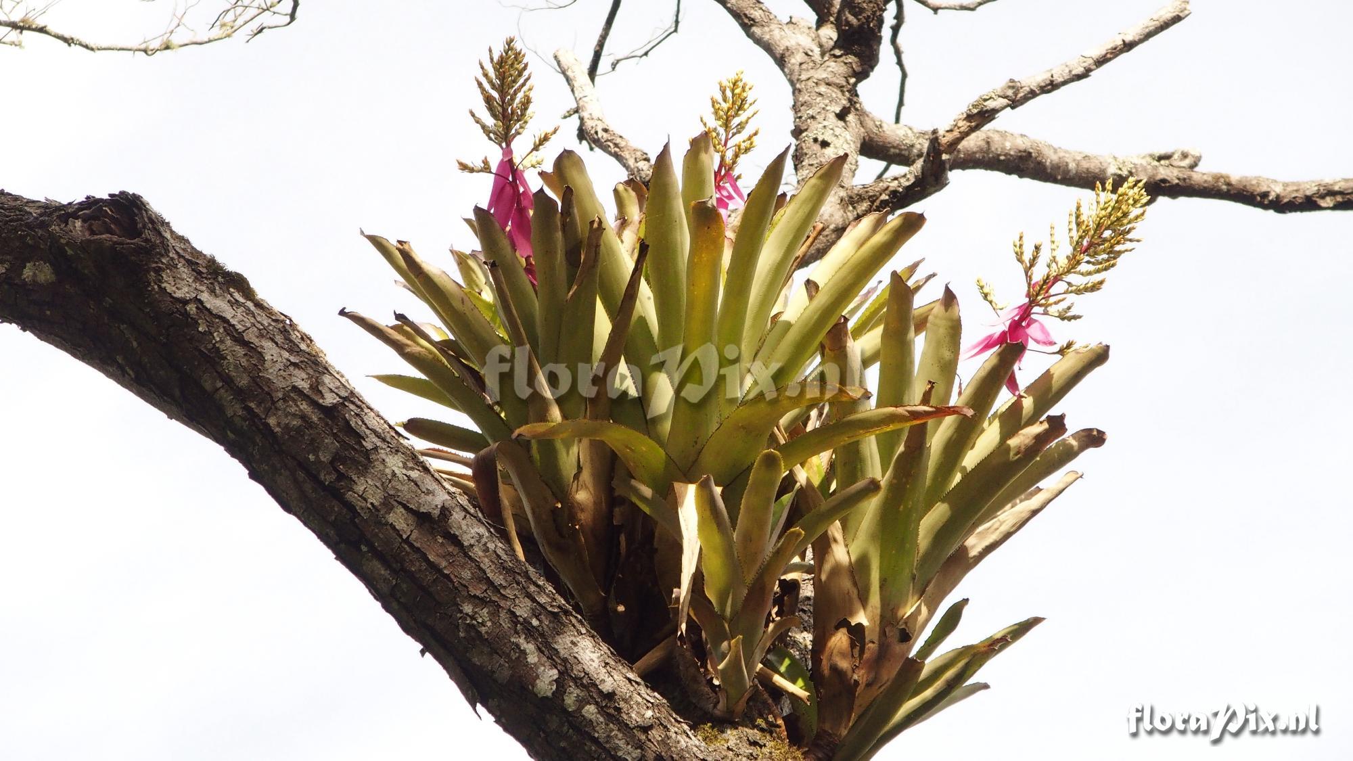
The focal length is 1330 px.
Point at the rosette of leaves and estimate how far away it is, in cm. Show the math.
Pixel: (740, 437)
Edges: (372, 237), (1032, 621)
Span in the image = sqrt((1032 - 372)^2 + (621 - 237)^2) = 764 px
True span ≈ 83.1 cm
Depth = focal length * true span / span in the image = 1330 * 83.1 / 764 = 144.7 cm
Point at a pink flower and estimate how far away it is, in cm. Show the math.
Pixel: (513, 208)
Edges: (503, 148), (532, 282)
Span in the image = sqrt((532 - 503)^2 + (282 - 148)^2) = 137 px
True span ≈ 16.4 cm
Depth = focal length * true span / span in the image = 1330 * 16.4 / 137 = 159.2 cm
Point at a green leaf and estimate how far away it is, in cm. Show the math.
Pixel: (699, 339)
Edges: (689, 463), (707, 201)
Span in the image = sqrt((707 - 689)^2 + (463 - 201)^2) = 263 px
True span ≈ 28.4 cm
Depth = focal length * true span / span in the image = 1330 * 28.4 / 263 = 143.6 cm
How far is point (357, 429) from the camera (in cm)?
130.6
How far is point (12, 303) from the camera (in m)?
1.31
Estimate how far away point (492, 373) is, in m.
1.47
